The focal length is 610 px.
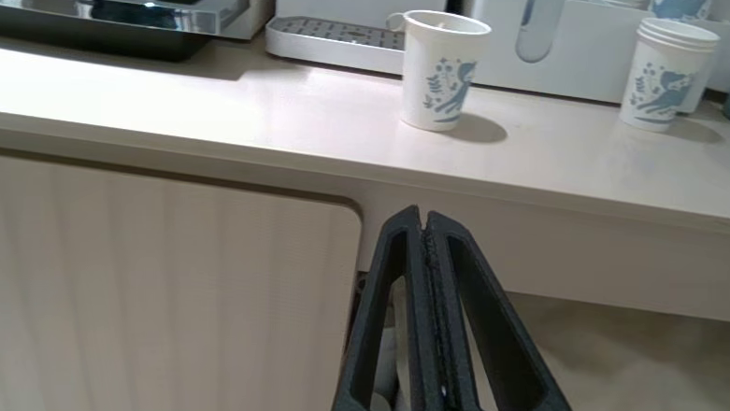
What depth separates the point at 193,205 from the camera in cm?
49.8

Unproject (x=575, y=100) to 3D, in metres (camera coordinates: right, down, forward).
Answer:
(0.238, -0.119, 0.708)

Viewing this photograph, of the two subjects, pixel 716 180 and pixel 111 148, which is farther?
pixel 716 180

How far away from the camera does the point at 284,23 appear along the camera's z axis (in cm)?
69.8

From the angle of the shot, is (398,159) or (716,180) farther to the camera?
(716,180)

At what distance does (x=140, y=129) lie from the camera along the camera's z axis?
475 millimetres

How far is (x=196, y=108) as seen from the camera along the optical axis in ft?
1.739

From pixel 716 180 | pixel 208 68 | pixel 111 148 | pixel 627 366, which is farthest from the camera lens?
pixel 627 366

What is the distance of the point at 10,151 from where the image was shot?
19.24 inches

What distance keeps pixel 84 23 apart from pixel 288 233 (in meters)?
0.294

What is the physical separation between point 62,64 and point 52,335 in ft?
0.824

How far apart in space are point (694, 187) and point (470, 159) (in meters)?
0.200

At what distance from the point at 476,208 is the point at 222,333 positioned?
0.257 meters

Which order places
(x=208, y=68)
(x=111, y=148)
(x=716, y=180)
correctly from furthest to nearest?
(x=208, y=68), (x=716, y=180), (x=111, y=148)

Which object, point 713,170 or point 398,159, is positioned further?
point 713,170

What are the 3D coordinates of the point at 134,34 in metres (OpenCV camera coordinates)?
(-0.220, -0.163, 0.605)

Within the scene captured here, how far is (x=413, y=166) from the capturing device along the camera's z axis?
0.484 metres

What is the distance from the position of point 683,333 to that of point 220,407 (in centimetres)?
59.3

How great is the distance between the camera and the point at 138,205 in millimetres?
500

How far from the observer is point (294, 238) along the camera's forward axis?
50.8cm

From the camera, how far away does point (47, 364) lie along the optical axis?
59.3 cm

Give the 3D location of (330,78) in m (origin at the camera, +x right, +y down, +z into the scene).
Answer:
(-0.035, -0.129, 0.646)

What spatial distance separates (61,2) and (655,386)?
77.2 centimetres
